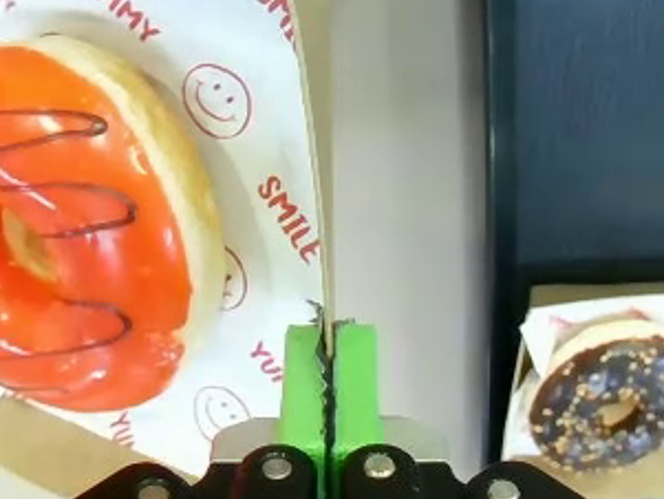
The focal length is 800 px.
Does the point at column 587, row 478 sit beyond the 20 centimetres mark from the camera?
Yes.

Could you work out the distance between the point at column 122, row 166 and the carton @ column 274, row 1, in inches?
1.6 inches.

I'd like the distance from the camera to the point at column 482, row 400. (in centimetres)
44.5 centimetres.

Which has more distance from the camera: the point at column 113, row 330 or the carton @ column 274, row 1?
The point at column 113, row 330.

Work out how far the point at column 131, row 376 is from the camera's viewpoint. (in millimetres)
167 millimetres.

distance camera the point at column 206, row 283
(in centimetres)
15.4 centimetres.

